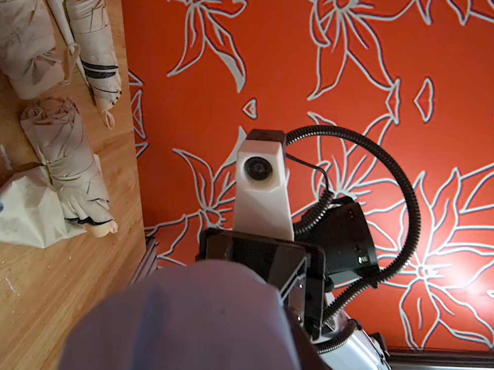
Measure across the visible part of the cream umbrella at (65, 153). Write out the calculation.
Real span ≈ 18.2 cm
Edges: (42, 99), (100, 236)
Span in the image = √((100 − 42)² + (236 − 99)²) = 149 px
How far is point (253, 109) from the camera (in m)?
0.749
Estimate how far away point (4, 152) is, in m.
0.324
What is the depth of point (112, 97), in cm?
51.0
